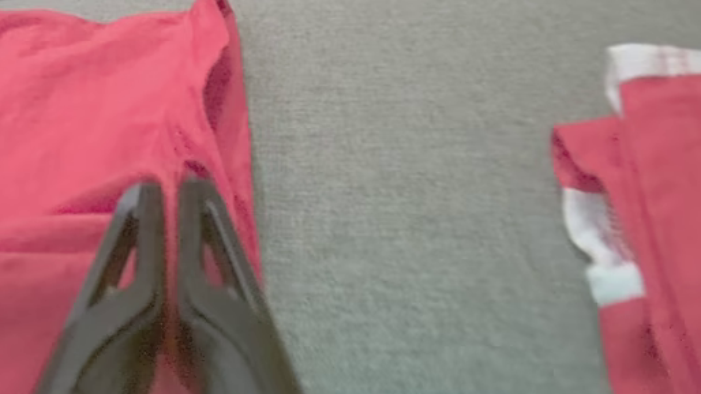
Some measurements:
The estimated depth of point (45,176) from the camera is 18.4 cm.
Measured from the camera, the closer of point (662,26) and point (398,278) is point (398,278).
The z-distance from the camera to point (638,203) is 18.1 cm.
